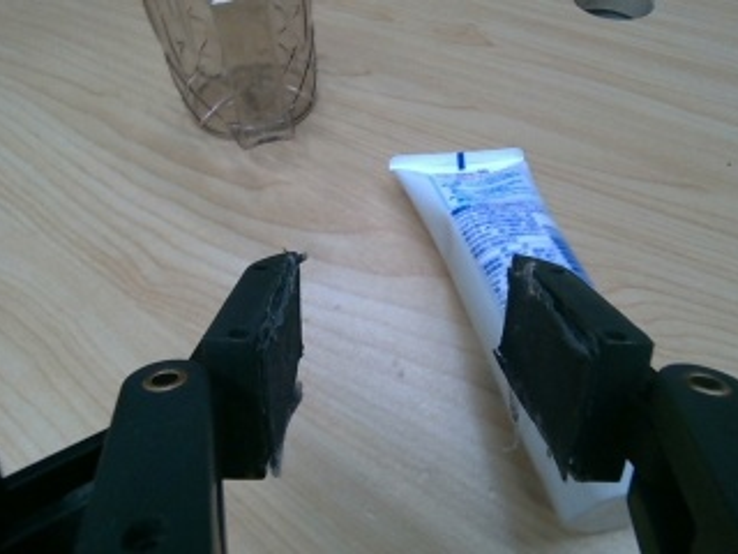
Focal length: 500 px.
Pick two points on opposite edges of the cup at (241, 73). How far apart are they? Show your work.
Real span ≈ 6.6 cm
Edges: (171, 73), (314, 73)
Span in pixels = 314 - 171 = 143 px
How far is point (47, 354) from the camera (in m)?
0.18
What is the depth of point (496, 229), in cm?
16.9
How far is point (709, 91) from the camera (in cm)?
26.4
